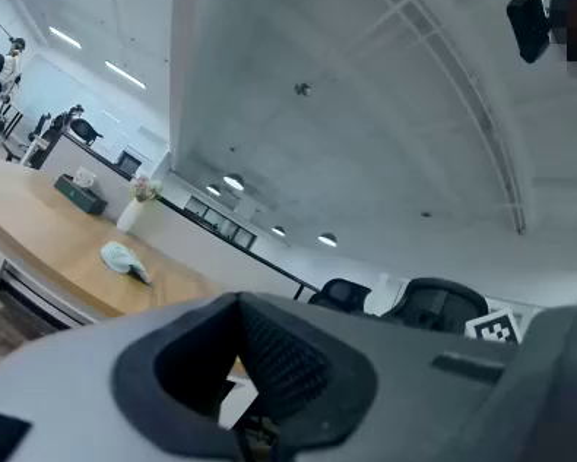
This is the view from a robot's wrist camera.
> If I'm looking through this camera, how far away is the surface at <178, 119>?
266.2cm
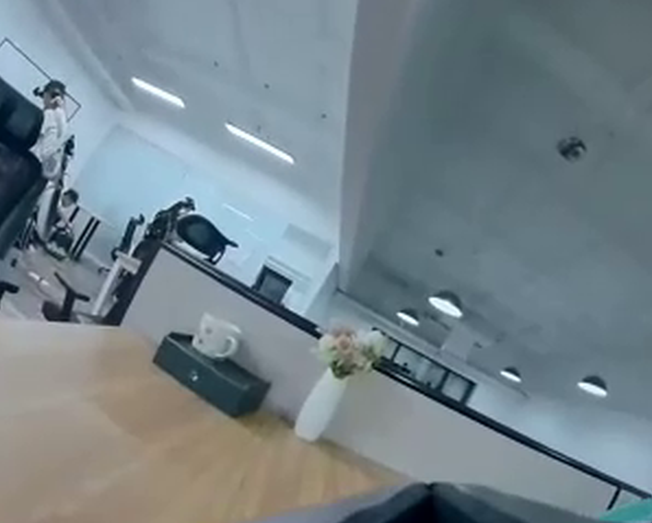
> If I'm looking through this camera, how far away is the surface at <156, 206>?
534.4cm
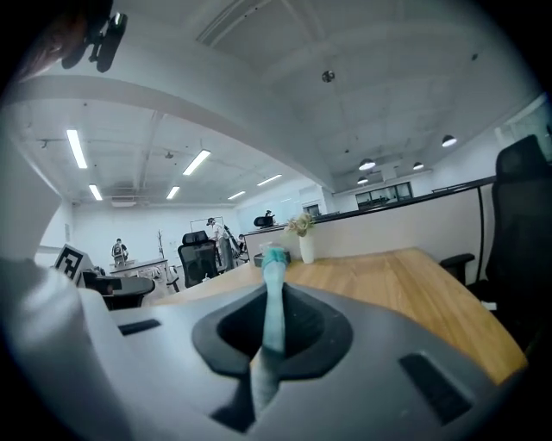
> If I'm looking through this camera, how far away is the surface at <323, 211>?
501.5cm
